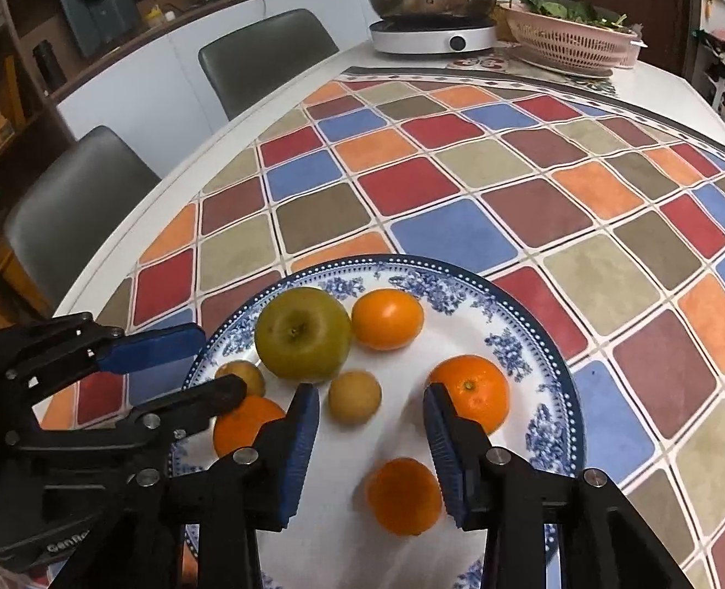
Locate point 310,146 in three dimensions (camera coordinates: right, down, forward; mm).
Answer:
(-57, -162, 341)

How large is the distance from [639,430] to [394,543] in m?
0.137

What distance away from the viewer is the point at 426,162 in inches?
11.03

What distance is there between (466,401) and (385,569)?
0.086 m

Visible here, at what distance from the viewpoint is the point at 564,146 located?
10.53 inches

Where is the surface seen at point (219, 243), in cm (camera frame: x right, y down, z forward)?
(-12.4, -4.4, 27.3)

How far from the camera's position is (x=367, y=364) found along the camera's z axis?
0.579ft

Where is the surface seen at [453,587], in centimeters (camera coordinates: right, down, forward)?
(3.7, 12.3, 9.8)

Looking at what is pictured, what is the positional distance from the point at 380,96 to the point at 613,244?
0.345 m

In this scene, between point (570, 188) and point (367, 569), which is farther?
point (570, 188)

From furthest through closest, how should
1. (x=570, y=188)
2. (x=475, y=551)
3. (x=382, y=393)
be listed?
1. (x=570, y=188)
2. (x=382, y=393)
3. (x=475, y=551)

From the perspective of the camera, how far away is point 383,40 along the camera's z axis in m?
0.482

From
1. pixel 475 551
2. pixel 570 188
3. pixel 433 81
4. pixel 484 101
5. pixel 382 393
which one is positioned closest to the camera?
pixel 475 551

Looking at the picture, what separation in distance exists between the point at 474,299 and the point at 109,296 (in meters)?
0.329

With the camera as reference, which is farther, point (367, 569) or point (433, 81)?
point (433, 81)

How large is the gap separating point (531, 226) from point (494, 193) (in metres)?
0.043

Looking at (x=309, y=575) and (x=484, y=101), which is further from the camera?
(x=484, y=101)

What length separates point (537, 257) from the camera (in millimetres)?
198

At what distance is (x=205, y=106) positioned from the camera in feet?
2.804

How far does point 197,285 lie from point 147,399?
9.8 cm

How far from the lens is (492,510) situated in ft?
0.196

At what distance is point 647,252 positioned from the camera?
18.0cm

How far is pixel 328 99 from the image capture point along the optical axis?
42.3 cm
